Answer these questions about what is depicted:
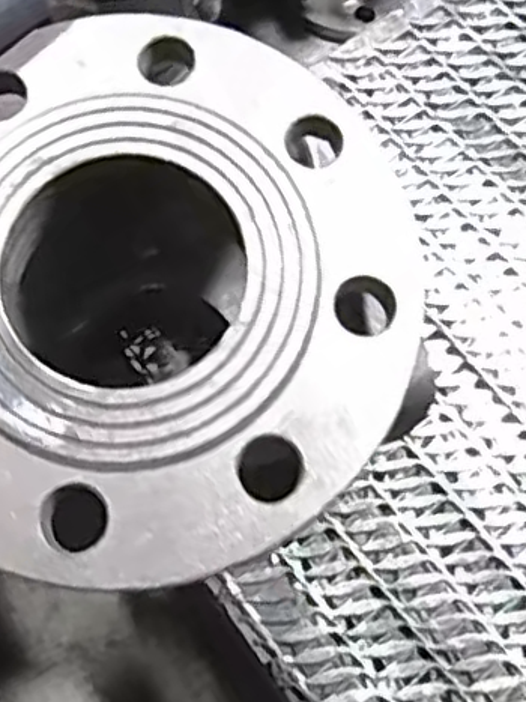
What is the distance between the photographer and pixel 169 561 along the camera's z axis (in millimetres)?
269

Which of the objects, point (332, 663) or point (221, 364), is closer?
point (221, 364)

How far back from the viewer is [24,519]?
26.9 centimetres

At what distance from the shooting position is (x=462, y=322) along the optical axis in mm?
521

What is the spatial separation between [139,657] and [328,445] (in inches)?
17.44

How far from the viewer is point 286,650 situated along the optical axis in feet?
1.56

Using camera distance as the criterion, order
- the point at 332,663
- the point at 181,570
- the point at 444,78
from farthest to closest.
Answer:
the point at 444,78 → the point at 332,663 → the point at 181,570

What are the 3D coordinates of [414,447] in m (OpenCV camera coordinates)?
(0.083, 0.052, 0.502)

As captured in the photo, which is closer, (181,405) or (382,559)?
(181,405)

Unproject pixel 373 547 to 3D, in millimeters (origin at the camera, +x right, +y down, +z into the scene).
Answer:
(59, 104, 491)

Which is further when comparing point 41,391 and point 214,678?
point 214,678

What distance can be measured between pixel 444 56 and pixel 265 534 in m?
0.39

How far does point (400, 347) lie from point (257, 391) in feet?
0.16

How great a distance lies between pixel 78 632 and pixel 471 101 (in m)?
0.47

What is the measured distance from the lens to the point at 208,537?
10.65 inches

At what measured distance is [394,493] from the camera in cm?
49.8

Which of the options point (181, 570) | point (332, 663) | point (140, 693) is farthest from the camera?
point (140, 693)

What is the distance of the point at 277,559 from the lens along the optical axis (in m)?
0.49

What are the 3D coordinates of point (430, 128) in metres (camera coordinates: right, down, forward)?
(0.106, -0.141, 0.548)

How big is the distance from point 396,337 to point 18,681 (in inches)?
19.50

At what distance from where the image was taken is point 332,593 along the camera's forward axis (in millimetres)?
484

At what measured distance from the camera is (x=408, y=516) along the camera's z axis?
0.49 m
